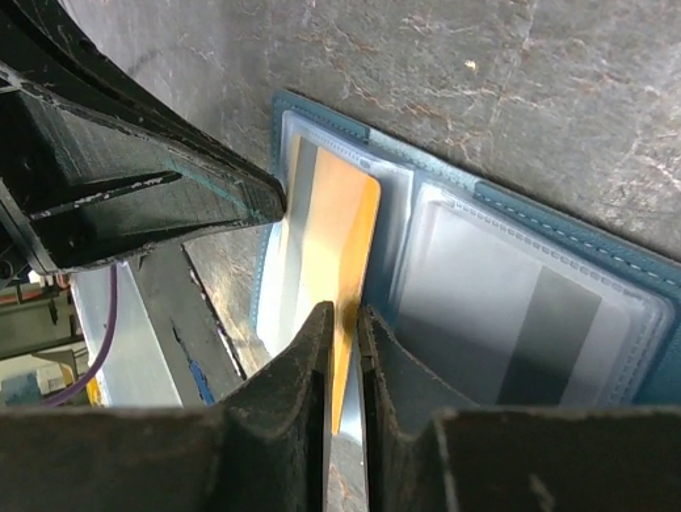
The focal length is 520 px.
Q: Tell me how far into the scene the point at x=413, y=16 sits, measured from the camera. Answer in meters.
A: roughly 0.127 meters
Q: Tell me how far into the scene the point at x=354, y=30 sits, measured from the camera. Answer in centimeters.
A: roughly 14.7 centimeters
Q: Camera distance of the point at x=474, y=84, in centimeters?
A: roughly 11.5 centimeters
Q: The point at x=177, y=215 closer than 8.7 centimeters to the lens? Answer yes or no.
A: no
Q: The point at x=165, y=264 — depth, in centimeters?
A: roughly 35.3 centimeters
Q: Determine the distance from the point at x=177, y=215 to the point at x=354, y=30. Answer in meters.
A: roughly 0.085 meters
